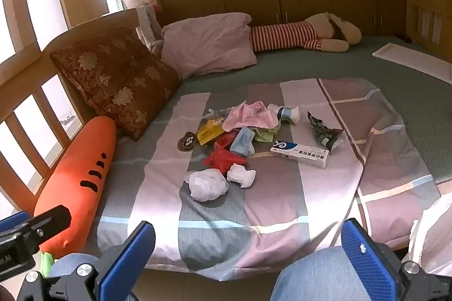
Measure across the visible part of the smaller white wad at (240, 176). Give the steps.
Actual size ≈ 6.1 cm
Endpoints: (228, 171), (253, 181)
Apparent size = √((253 − 228)² + (181 − 171)²) = 27 px
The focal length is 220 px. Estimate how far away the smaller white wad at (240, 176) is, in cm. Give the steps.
Depth = focal length × actual size / apparent size = 220 × 6.1 / 27 = 49.7 cm
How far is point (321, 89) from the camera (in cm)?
75.5
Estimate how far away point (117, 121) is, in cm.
67.4
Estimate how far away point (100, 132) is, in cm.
57.8
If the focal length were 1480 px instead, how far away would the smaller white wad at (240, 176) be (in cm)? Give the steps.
Depth = focal length × actual size / apparent size = 1480 × 6.1 / 27 = 334.4 cm
